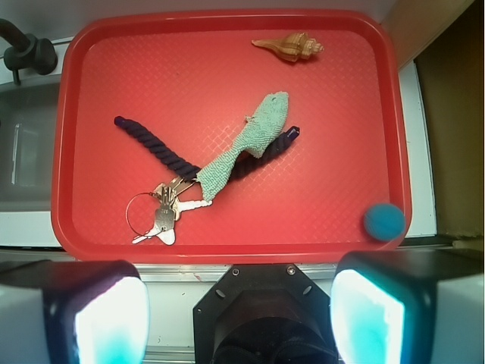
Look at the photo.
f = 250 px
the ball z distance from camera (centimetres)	25.9
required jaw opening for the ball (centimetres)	4.2
